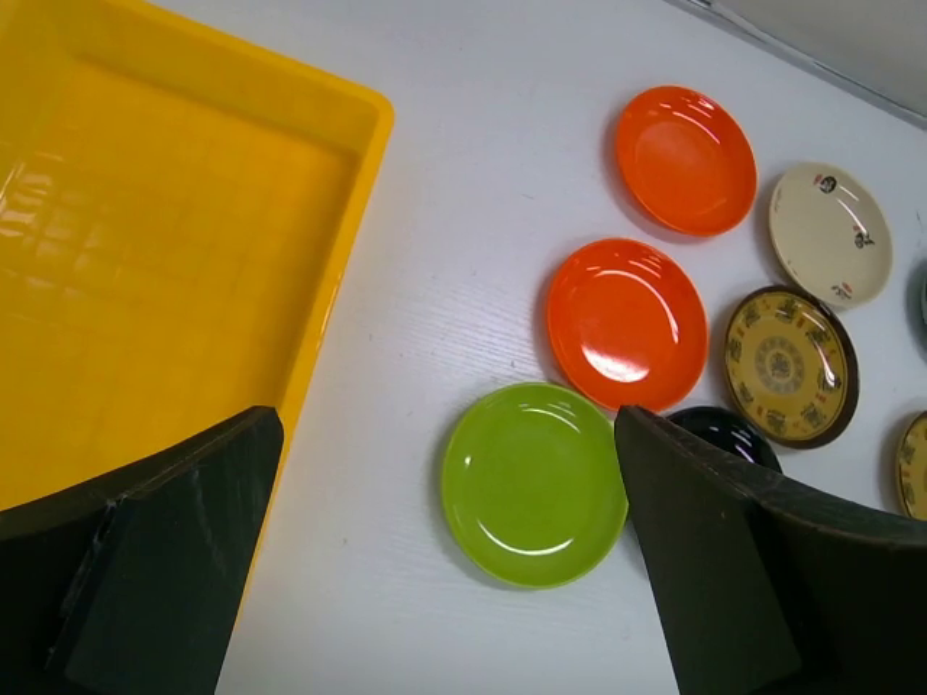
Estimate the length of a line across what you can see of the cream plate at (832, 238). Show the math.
Actual size ≈ 15.0 cm
Edge pixels: (795, 166), (863, 302)
Size in pixels = √((863 - 795)² + (302 - 166)²) = 152 px
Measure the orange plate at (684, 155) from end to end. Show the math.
Actual size ≈ 14.8 cm
Edge pixels: (651, 90), (722, 233)
Size in pixels = √((722 - 651)² + (233 - 90)²) = 160 px
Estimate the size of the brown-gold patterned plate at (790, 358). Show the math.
Actual size ≈ 14.8 cm
Edge pixels: (764, 288), (817, 446)
Size in pixels = √((817 - 764)² + (446 - 288)²) = 167 px
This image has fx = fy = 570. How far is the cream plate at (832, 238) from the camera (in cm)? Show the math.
Distance from the camera = focal length · actual size / size in pixels = 570 · 15.0 / 152 = 56.2 cm
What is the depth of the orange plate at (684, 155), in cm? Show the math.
Distance from the camera = focal length · actual size / size in pixels = 570 · 14.8 / 160 = 52.7 cm
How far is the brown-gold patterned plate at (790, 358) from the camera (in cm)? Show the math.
Distance from the camera = focal length · actual size / size in pixels = 570 · 14.8 / 167 = 50.5 cm
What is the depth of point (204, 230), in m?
0.41
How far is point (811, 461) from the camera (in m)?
0.51
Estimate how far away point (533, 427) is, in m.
0.44
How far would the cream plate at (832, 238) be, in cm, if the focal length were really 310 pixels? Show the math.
Distance from the camera = focal length · actual size / size in pixels = 310 · 15.0 / 152 = 30.6 cm
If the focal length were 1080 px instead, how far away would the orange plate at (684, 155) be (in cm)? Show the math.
Distance from the camera = focal length · actual size / size in pixels = 1080 · 14.8 / 160 = 99.9 cm
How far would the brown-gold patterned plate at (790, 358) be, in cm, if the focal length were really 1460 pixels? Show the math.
Distance from the camera = focal length · actual size / size in pixels = 1460 · 14.8 / 167 = 129.4 cm
